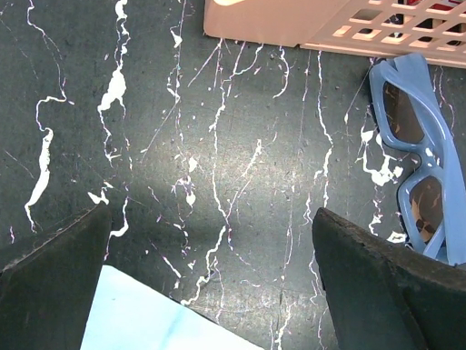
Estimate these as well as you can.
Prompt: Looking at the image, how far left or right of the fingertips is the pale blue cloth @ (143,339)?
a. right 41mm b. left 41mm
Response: b

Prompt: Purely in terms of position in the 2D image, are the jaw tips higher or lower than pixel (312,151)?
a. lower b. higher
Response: a

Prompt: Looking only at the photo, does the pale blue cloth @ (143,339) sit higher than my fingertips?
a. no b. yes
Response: a

